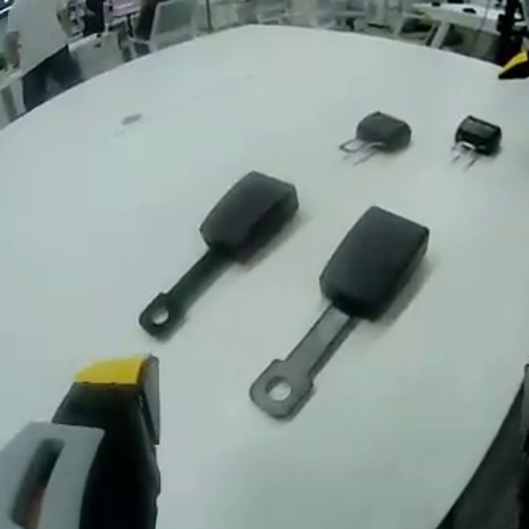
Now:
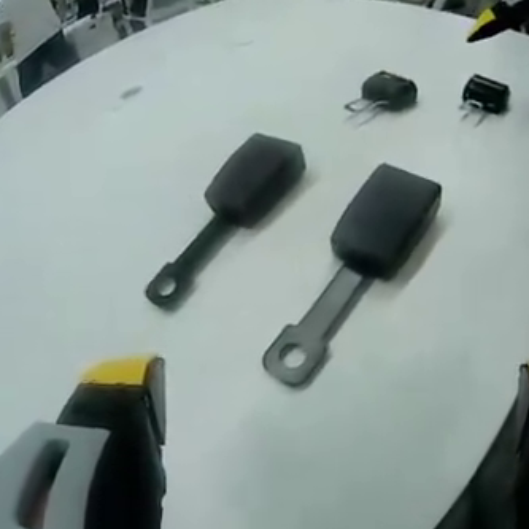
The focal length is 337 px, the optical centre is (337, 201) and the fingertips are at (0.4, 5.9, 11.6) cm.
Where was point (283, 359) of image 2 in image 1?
[269, 392]
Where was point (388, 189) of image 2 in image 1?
[377, 232]
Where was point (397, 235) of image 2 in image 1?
[384, 278]
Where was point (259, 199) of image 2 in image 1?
[253, 236]
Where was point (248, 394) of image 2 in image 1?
[236, 423]
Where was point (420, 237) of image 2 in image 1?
[406, 279]
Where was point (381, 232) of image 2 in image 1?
[368, 275]
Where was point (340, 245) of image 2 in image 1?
[329, 286]
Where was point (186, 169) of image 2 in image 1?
[183, 201]
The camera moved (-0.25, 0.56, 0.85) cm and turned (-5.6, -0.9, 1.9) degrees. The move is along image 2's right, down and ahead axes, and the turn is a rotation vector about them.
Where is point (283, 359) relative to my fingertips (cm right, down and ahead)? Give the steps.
In image 1: (269, 392)
Lens distortion: too large to triangulate
Depth ≈ 16.9 cm
Right of the camera ≈ -2.9 cm
Down from the camera ≈ 8.7 cm
Offset = (right, down, depth) - fingertips = (-2.9, 8.7, 16.9) - (0.4, 5.9, 11.6) = (-3.3, 2.8, 5.3) cm
Between the fingers? no
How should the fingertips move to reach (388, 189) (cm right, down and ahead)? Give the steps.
In image 1: (377, 232)
Lens distortion: small
Without the rotation = (377, 232) rotated by (5.6, 0.9, -1.9) degrees = (383, 198)
Disparity in y = 198 - 189 = 9 px, too small to triangulate
Depth ≈ 22.3 cm
Right of the camera = (x - centre x) * depth / focal length = (388 - 337) * 22.3 / 337 = 3.4 cm
Down from the camera = (y - centre y) * depth / focal length = (189 - 201) * 22.3 / 337 = -0.8 cm
Offset = (right, down, depth) - fingertips = (3.4, -0.8, 22.3) - (0.4, 5.9, 11.6) = (3.0, -6.7, 10.7) cm
Between the fingers? no
